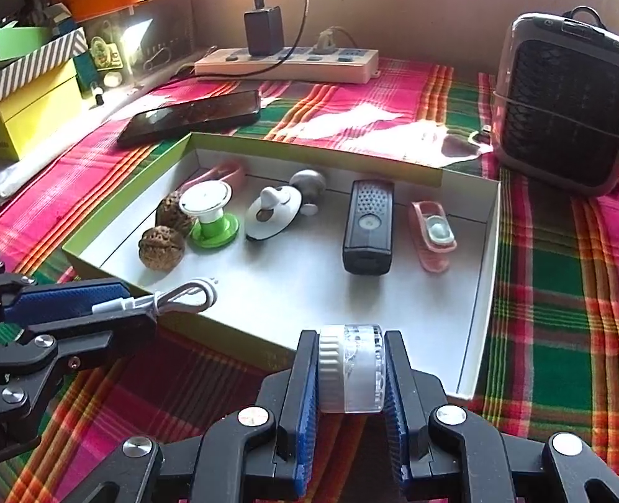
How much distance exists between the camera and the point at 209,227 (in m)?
0.24

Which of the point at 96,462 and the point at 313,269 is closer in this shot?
the point at 96,462

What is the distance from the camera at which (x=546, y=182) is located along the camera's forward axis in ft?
0.85

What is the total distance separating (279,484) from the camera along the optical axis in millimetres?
66

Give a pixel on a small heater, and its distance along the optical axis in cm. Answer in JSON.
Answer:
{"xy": [570, 104], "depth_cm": 20.8}

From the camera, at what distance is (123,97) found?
0.51 metres

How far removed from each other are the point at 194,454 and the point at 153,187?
0.771 ft

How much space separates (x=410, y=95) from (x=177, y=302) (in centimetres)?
35.4

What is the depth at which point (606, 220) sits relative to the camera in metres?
0.23

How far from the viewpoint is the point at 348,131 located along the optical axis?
0.33 m

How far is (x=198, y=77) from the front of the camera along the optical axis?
0.50 metres

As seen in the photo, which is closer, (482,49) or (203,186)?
(203,186)

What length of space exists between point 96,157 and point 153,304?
30.2cm

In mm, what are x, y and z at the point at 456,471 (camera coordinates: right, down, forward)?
(28, 44, 63)

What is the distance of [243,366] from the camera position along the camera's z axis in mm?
184

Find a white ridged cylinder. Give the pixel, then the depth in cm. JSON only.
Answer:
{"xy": [351, 367], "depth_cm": 9.8}

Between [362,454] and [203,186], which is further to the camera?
[203,186]

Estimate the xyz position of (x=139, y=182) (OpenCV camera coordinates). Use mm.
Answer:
(-124, -49, 254)

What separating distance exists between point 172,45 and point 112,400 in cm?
62.3

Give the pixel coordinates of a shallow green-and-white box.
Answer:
(477, 327)
